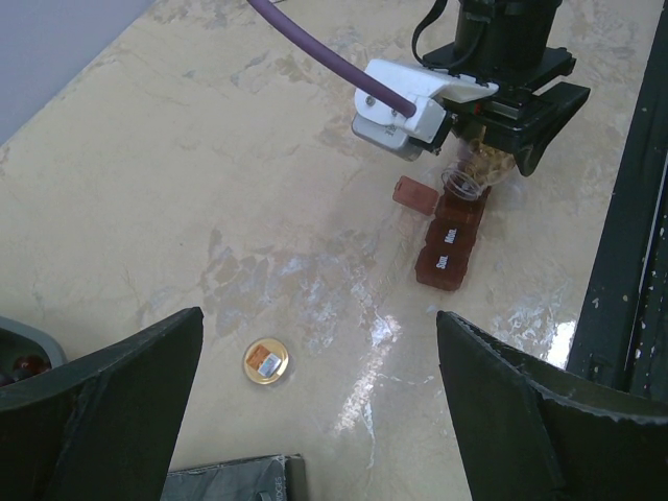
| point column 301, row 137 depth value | 0.458 m |
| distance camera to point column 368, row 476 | 0.288 m |
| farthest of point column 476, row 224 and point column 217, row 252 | point column 217, row 252 |
